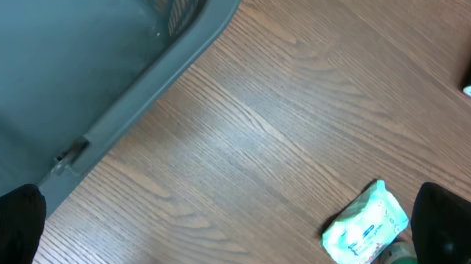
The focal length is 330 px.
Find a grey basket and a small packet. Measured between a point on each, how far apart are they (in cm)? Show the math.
Grey basket: pixel (66, 3), depth: about 43.5 cm
Small packet: pixel (363, 231), depth: about 44.5 cm
Gap in the image plane: about 51.1 cm
Depth gap = 44.5 - 43.5 = 1.0 cm
Straight-line distance = sqrt(gap in the image plane^2 + depth gap^2) = sqrt(51.1^2 + 1.0^2) = 51.1 cm
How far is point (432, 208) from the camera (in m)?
0.084
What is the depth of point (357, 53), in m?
0.488
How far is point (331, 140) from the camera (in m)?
0.475
